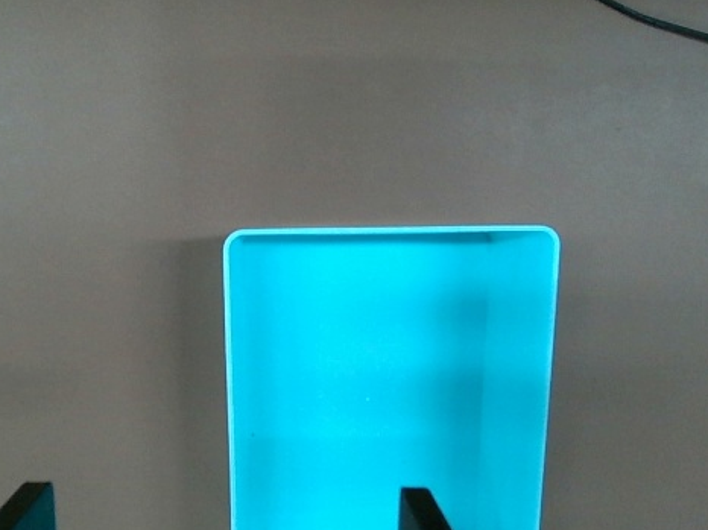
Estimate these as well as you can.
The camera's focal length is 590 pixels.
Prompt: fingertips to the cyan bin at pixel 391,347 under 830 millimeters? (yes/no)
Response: yes

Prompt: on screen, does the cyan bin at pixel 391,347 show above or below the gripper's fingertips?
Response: above

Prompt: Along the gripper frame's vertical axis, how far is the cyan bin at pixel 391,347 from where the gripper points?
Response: down: 39 millimeters

